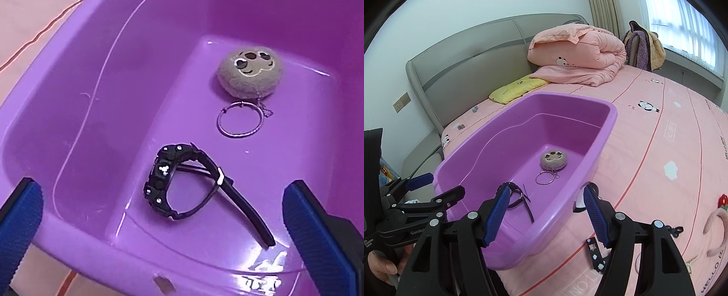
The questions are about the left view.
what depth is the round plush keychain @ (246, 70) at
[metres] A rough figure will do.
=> 0.36 m
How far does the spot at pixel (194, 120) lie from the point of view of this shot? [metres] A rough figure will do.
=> 0.38 m
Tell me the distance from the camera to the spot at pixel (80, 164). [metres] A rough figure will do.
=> 0.24 m
